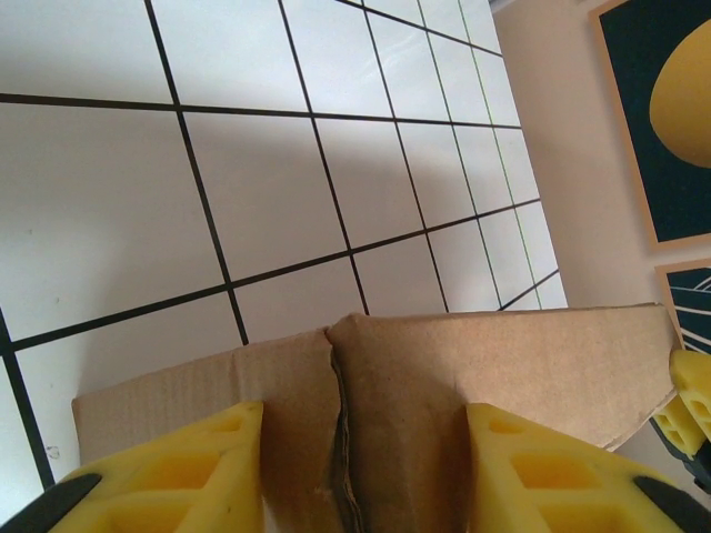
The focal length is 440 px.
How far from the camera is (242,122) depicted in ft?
0.867

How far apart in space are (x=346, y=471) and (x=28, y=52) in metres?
0.223

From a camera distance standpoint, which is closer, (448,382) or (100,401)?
(448,382)

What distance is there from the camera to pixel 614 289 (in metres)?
0.610

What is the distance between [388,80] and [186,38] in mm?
189

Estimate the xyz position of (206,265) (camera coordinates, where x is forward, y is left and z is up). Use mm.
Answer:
(232, 78, 2)

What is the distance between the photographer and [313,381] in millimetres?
80

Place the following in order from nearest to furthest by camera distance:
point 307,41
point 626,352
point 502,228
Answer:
1. point 626,352
2. point 307,41
3. point 502,228

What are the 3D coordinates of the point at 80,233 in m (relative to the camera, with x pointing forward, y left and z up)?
(0.192, 0.120, 0.016)

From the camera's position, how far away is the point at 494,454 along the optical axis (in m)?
0.066

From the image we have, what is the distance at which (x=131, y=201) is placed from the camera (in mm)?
210

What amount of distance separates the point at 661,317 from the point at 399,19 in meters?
0.338

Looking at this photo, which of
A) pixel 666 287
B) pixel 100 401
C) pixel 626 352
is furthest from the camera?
pixel 666 287

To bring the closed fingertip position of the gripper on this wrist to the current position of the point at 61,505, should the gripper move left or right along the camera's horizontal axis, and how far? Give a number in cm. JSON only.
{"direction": "left", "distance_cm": 3.8}

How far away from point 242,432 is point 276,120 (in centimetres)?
24.5

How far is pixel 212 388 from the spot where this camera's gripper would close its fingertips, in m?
0.038

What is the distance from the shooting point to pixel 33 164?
7.23 inches

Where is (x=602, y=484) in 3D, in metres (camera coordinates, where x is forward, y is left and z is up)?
(0.058, -0.033, -0.029)

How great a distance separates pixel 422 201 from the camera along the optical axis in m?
0.389

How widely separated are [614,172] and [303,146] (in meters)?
0.483

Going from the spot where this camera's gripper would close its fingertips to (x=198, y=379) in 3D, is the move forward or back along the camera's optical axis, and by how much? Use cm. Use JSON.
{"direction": "forward", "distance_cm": 1.8}

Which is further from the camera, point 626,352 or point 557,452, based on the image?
point 626,352

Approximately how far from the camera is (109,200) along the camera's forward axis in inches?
7.99

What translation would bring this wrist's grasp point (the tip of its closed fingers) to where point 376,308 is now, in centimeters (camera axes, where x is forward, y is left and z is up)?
(22.7, -1.5, 0.6)

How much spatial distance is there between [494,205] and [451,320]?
0.427 m

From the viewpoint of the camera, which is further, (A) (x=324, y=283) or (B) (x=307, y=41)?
(B) (x=307, y=41)

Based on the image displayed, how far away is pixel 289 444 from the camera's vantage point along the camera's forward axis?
7.7cm
